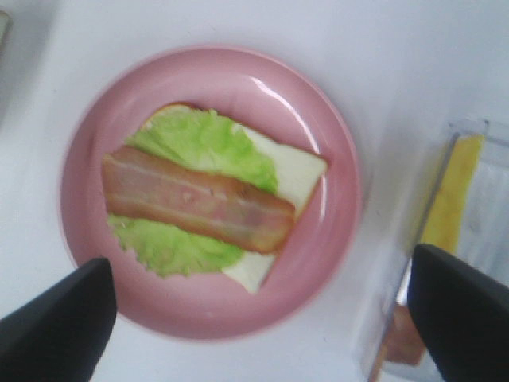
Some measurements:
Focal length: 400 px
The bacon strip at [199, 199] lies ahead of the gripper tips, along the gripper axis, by 142 mm.
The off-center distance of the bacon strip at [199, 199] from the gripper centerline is 35 mm to the left.
